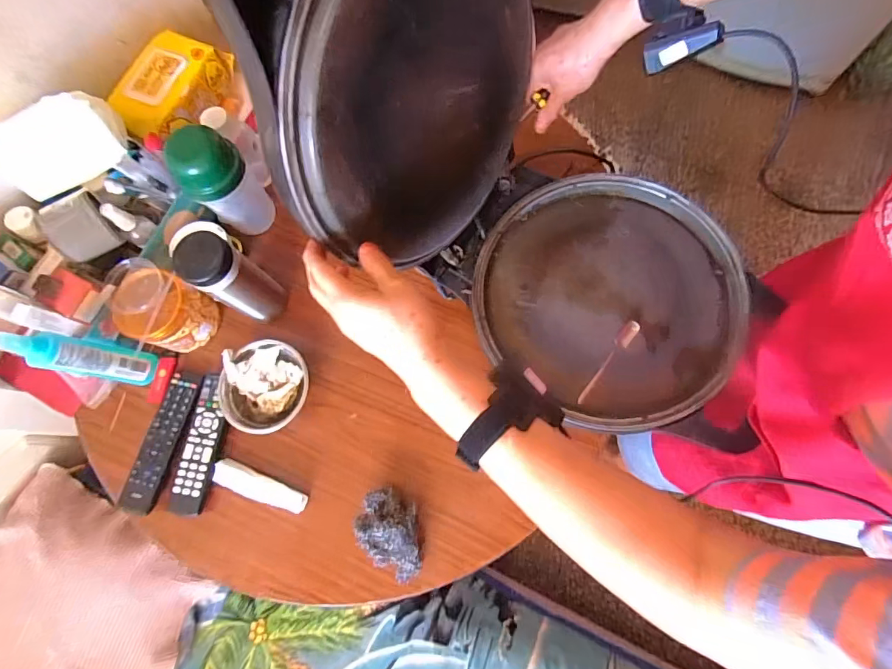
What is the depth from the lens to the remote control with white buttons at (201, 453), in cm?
63.3
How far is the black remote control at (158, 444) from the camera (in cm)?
63.2
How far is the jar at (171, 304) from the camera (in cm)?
64.1
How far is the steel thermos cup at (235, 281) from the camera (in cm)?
59.8
